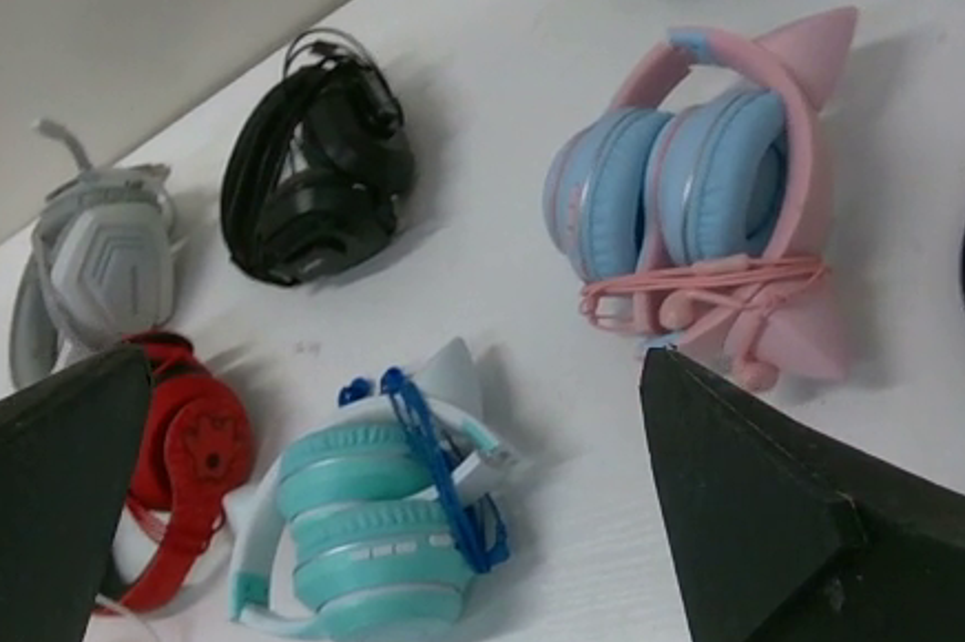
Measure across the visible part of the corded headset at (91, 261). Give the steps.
Actual span ≈ 11.8 cm
Opposite edges: (31, 254), (174, 272)
Apparent span = √((174 - 31)² + (272 - 254)²) = 144 px
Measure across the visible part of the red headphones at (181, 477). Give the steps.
Actual span ≈ 15.0 cm
Opposite edges: (170, 595), (194, 355)
Apparent span = √((194 - 170)² + (595 - 355)²) = 241 px
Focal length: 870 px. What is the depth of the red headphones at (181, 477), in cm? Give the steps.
Distance = focal length · actual span / apparent span = 870 · 15.0 / 241 = 54.1 cm
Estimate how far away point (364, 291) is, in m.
0.571
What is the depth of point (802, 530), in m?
0.087
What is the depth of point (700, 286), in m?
0.365
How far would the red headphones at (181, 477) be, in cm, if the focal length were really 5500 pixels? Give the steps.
Distance = focal length · actual span / apparent span = 5500 · 15.0 / 241 = 342.3 cm
